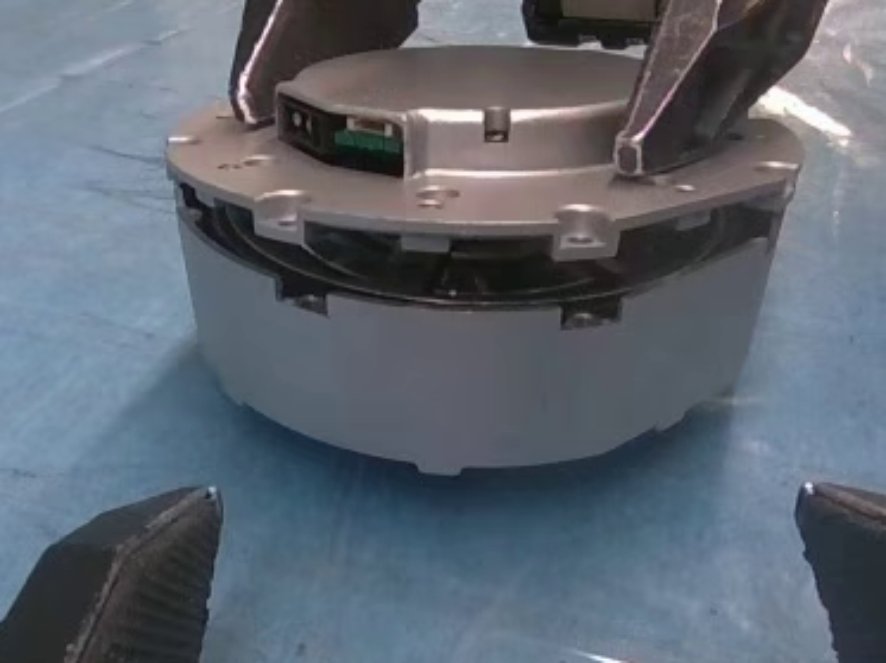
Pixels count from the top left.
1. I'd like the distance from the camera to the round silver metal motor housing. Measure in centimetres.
11.2
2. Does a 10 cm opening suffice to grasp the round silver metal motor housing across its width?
Yep.
